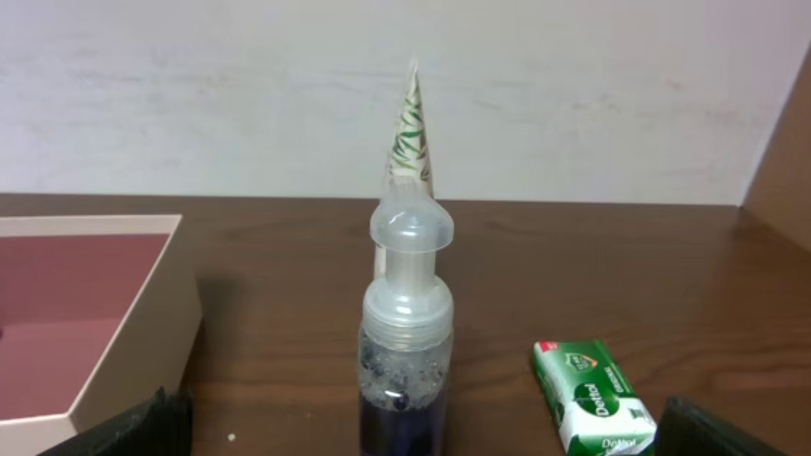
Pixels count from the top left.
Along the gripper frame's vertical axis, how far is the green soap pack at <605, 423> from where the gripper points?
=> Down 0.135 meters.
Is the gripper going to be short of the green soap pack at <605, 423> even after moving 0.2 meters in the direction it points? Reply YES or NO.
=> NO.
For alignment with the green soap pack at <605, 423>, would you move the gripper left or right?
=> right
